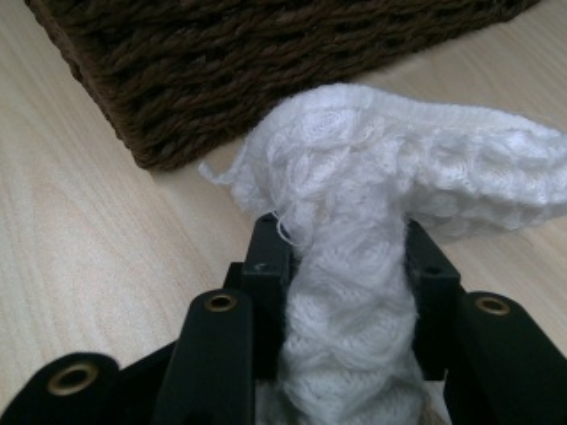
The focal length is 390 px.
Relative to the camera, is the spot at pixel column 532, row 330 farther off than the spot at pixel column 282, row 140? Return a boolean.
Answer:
False
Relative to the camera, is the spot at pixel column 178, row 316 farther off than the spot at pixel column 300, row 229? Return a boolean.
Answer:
True
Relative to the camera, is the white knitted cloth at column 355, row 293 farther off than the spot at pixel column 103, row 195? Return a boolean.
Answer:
False
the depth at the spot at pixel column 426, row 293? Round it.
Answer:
Measured from the camera, the spot at pixel column 426, row 293 is 7 centimeters away.
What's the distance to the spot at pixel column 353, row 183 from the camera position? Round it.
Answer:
The depth at the spot at pixel column 353, row 183 is 8 centimeters.
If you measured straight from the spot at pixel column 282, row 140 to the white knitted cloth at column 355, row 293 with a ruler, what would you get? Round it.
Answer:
In the real scene, the spot at pixel column 282, row 140 and the white knitted cloth at column 355, row 293 are separated by 4 centimeters, point to point.
